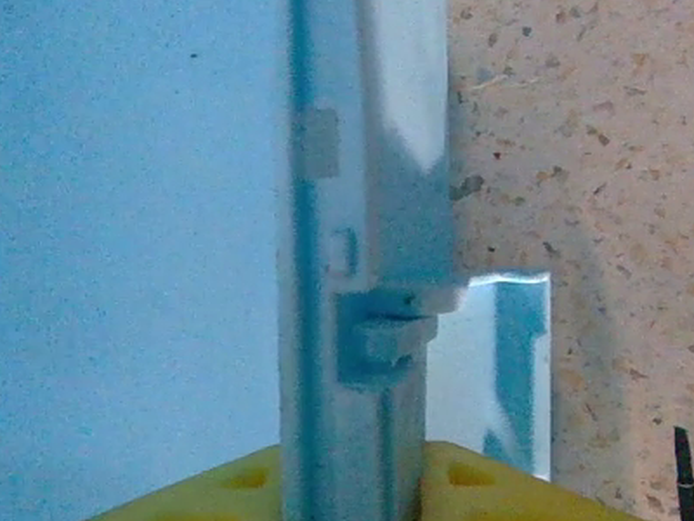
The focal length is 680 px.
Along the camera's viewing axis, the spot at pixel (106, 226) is 17.1 cm out.
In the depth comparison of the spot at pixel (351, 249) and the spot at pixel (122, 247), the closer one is the spot at pixel (351, 249).
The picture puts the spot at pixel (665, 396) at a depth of 12.0 cm.
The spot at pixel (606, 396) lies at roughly 12.5 cm from the camera.
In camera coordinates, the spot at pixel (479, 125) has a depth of 13.3 cm.
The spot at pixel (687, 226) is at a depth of 11.7 cm.
